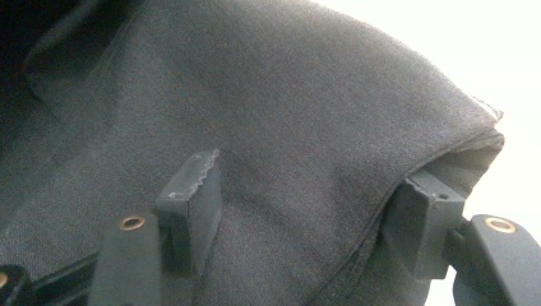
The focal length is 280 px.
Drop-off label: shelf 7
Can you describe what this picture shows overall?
A dark grey piece of fabric with a stitched hem fills most of the view, with two dark gripper fingers at the bottom. The right finger is at the fabric's folded edge, and the background on the right is bright white.
camera to the surface at x=429, y=278 longer than camera to the surface at x=445, y=83?
No
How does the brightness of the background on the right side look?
Very bright, washed out to white
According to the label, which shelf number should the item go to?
Shelf 7
